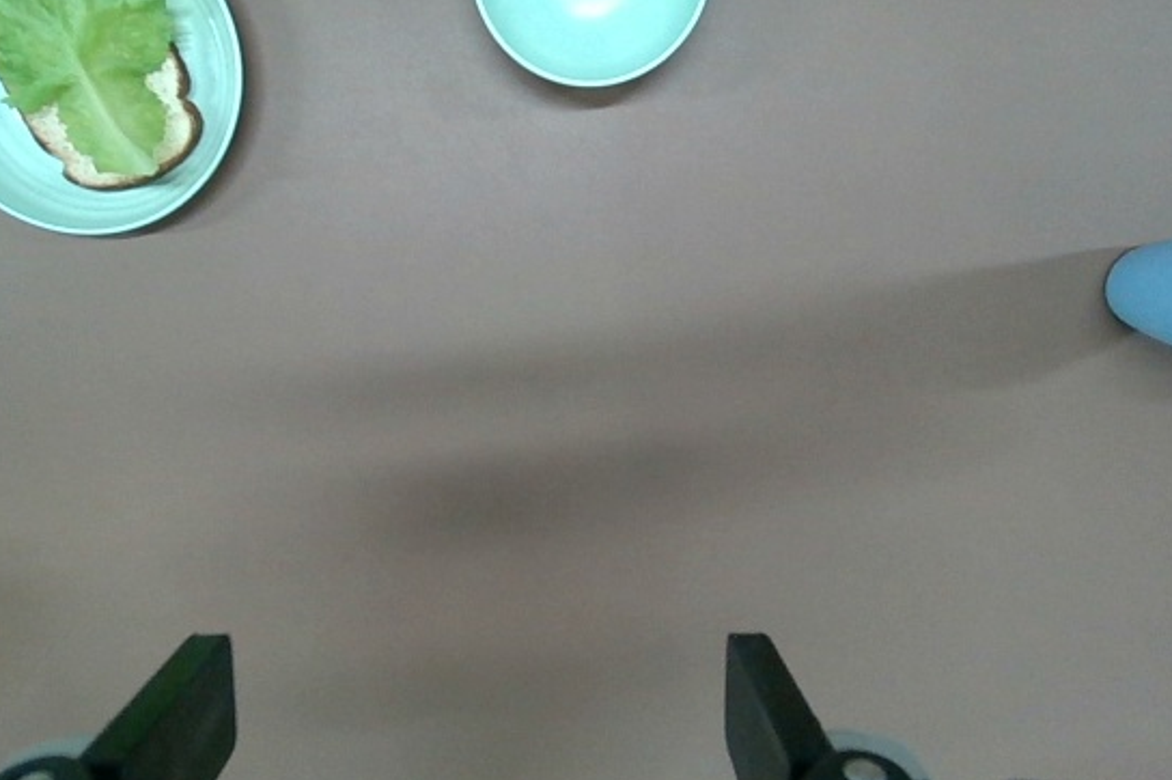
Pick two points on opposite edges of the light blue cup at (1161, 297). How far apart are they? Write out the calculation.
Real size: about 6.1 cm
Endpoints: (1161, 242), (1161, 341)
Apparent size = 341 - 242 = 99 px
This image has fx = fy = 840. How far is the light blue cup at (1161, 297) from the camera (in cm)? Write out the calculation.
Distance = focal length * real size / apparent size = 840 * 6.1 / 99 = 51.8 cm
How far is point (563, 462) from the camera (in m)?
0.566
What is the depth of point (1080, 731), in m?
0.603
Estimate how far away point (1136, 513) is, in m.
0.574
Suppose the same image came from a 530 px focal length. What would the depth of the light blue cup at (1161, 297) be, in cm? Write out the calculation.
Distance = focal length * real size / apparent size = 530 * 6.1 / 99 = 32.7 cm
